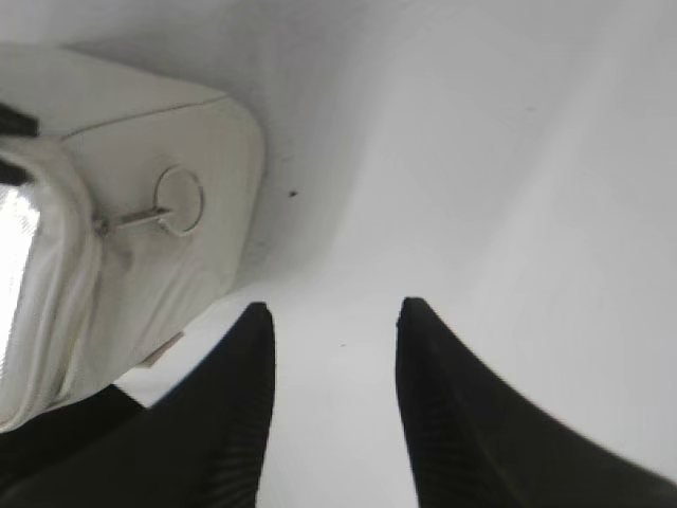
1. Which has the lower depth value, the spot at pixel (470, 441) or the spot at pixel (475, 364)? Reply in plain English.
The spot at pixel (470, 441), by the look of it.
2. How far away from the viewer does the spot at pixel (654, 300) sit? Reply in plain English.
The camera is 8.4 in from the spot at pixel (654, 300).
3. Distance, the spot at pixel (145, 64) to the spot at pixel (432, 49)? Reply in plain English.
approx 6.5 in
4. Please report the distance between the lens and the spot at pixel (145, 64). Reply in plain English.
The camera is 11.6 in from the spot at pixel (145, 64).
